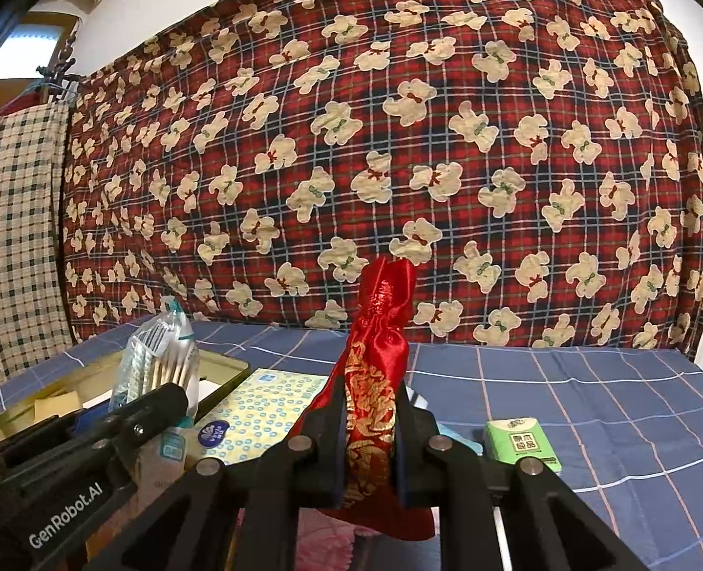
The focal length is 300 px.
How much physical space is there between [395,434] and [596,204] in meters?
0.469

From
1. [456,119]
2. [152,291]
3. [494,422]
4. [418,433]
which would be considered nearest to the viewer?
[418,433]

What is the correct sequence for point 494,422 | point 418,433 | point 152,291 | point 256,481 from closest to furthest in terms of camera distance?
point 256,481
point 418,433
point 494,422
point 152,291

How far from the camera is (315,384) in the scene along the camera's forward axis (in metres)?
0.237

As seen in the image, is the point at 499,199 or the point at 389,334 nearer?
the point at 389,334

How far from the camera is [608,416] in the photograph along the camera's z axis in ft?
0.696

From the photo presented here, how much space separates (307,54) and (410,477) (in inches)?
22.38

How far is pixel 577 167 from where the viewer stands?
33.3 cm

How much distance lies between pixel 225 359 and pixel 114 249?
2.136 ft

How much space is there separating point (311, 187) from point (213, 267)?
234 millimetres

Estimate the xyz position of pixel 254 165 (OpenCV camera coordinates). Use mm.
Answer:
(-156, -193, 438)

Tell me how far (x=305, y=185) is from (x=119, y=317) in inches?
26.67

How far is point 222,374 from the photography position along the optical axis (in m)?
0.303

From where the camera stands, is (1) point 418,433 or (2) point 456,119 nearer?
(1) point 418,433

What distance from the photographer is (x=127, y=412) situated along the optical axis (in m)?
0.090

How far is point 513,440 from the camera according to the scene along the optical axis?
18.4cm

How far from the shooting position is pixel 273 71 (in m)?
0.416

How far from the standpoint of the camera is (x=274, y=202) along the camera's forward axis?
0.443 metres

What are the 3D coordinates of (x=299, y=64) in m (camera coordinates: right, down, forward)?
(-0.092, -0.376, 0.402)

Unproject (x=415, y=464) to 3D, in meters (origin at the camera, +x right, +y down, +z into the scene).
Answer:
(0.017, 0.048, 0.070)

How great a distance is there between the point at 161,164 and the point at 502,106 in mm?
616

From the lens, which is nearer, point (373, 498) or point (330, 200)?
point (373, 498)

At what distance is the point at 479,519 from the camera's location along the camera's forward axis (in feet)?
0.143
